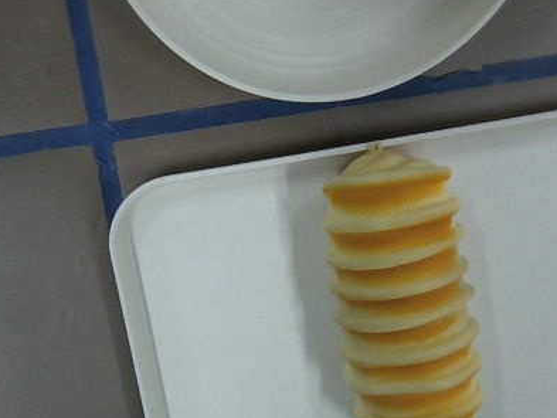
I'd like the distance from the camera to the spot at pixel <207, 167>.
330 millimeters
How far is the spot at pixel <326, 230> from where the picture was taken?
316 millimeters
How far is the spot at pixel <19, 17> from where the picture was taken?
305 millimeters
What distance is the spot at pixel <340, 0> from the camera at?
316 millimeters
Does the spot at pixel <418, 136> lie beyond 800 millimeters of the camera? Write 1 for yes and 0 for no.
0
